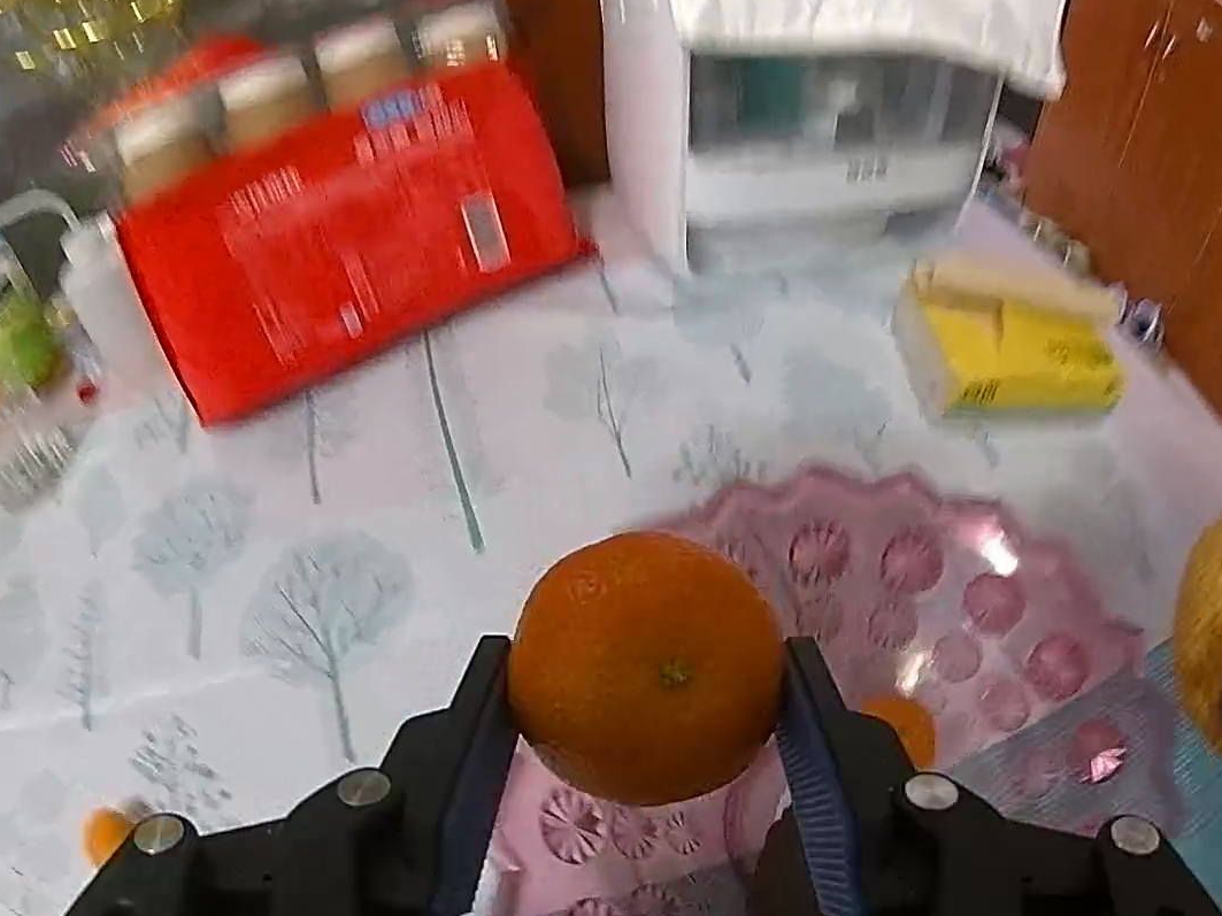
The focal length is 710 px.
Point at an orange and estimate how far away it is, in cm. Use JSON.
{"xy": [646, 664], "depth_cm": 9.6}
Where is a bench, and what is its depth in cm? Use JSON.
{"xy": [204, 571], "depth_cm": 34.6}
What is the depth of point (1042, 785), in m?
0.251
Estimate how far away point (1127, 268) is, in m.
1.616
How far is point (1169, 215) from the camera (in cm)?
140.0
